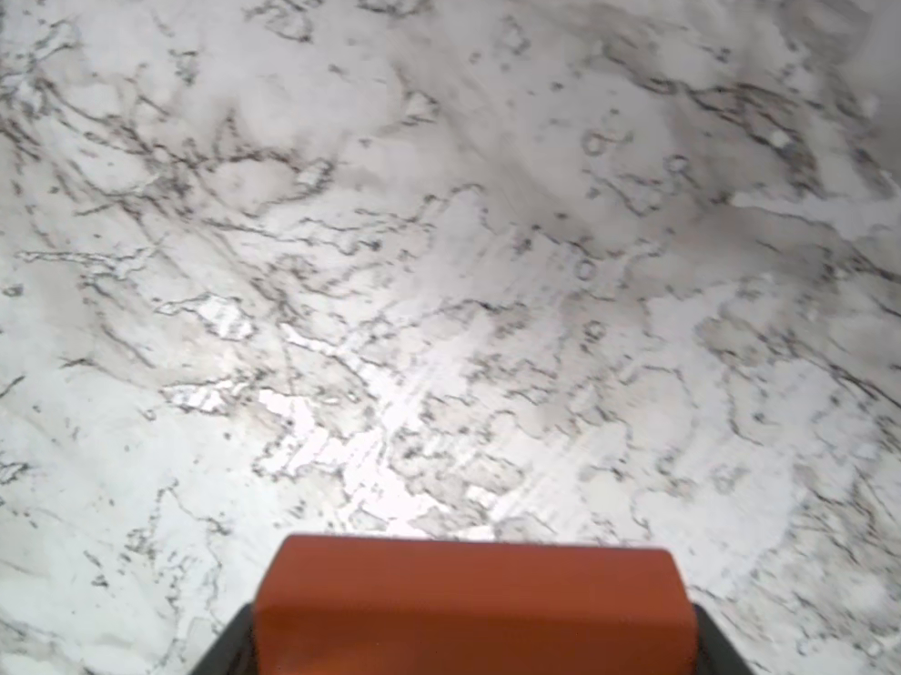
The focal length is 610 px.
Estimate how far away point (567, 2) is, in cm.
15.3
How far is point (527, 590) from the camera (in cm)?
8.6
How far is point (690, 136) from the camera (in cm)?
15.8
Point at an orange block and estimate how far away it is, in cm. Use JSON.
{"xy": [499, 665], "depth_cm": 8.3}
